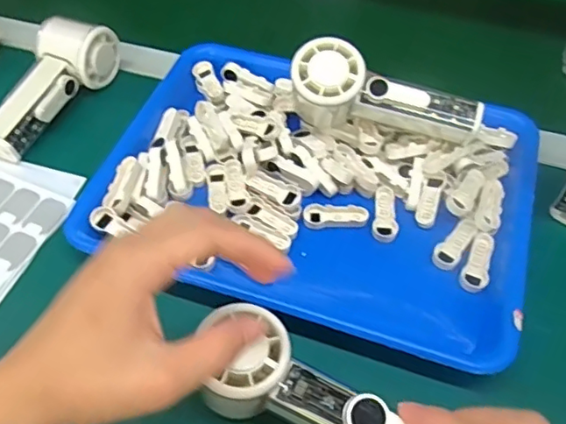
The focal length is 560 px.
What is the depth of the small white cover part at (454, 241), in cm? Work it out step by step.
Opposite edges: (475, 225), (435, 265)
Physical span ≈ 4.3 cm
Span in the image = √((475 − 435)² + (265 − 225)²) = 57 px
Distance from the camera = focal length × physical span / span in the image = 560 × 4.3 / 57 = 42.2 cm
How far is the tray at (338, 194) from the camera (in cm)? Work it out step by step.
Opposite edges: (85, 187), (523, 324)
Physical span ≈ 37.6 cm
Span in the image = √((523 − 85)² + (324 − 187)²) = 459 px
Distance from the camera = focal length × physical span / span in the image = 560 × 37.6 / 459 = 45.9 cm
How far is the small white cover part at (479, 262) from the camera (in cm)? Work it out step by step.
Opposite edges: (481, 232), (472, 292)
Physical span ≈ 4.6 cm
Span in the image = √((481 − 472)² + (292 − 232)²) = 61 px
Distance from the camera = focal length × physical span / span in the image = 560 × 4.6 / 61 = 42.2 cm
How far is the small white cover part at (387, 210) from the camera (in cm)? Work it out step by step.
Opposite edges: (385, 185), (385, 242)
Physical span ≈ 4.6 cm
Span in the image = 242 − 185 = 57 px
Distance from the camera = focal length × physical span / span in the image = 560 × 4.6 / 57 = 45.2 cm
